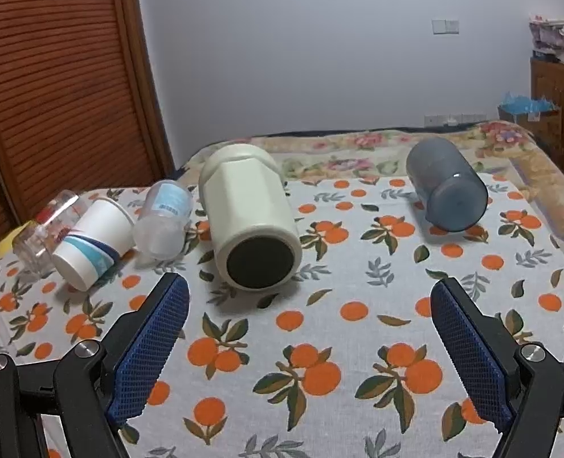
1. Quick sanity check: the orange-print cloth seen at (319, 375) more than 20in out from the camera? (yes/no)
no
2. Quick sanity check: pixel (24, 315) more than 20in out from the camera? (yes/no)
no
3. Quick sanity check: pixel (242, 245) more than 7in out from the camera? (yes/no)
yes
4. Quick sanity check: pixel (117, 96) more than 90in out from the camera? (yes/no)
no
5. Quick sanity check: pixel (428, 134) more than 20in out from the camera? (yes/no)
yes
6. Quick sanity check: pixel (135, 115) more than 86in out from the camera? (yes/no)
no
